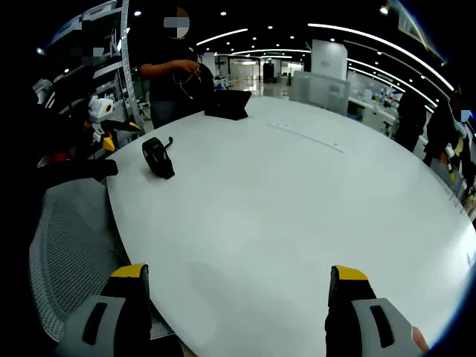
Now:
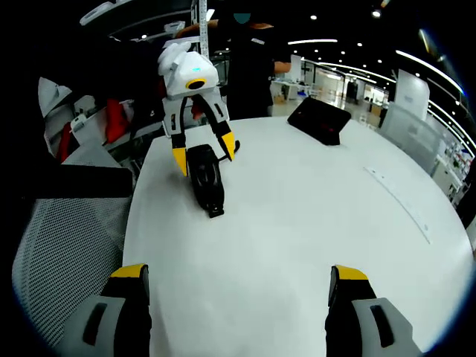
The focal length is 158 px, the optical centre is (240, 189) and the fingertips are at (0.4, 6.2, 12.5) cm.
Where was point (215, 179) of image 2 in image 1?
[164, 156]
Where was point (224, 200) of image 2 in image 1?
[172, 169]
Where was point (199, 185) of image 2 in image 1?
[155, 160]
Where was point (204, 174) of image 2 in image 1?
[157, 152]
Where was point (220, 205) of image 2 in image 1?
[170, 170]
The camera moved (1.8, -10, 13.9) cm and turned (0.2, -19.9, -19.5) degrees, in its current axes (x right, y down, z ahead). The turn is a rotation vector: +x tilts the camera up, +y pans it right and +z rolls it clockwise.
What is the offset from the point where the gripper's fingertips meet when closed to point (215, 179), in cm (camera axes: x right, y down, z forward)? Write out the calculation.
Match in image 1: (164, 156)
Lens distortion: too large to triangulate
Estimated depth ≈ 23.1 cm
Right of the camera = (x - centre x) · depth / focal length = (215 - 240) · 23.1 / 158 = -3.7 cm
Down from the camera = (y - centre y) · depth / focal length = (179 - 189) · 23.1 / 158 = -1.5 cm
From the fingertips = (right, down, depth) - fingertips = (-3.7, -1.5, 23.1) - (0.4, 6.2, 12.5) = (-4.1, -7.7, 10.6) cm
Between the fingers? no
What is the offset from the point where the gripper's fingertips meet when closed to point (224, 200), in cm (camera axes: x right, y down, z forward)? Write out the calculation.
Match in image 1: (172, 169)
Lens distortion: too large to triangulate
Estimated depth ≈ 26.7 cm
Right of the camera = (x - centre x) · depth / focal length = (224 - 240) · 26.7 / 158 = -2.7 cm
Down from the camera = (y - centre y) · depth / focal length = (200 - 189) · 26.7 / 158 = 1.9 cm
From the fingertips = (right, down, depth) - fingertips = (-2.7, 1.9, 26.7) - (0.4, 6.2, 12.5) = (-3.1, -4.3, 14.2) cm
Between the fingers? no
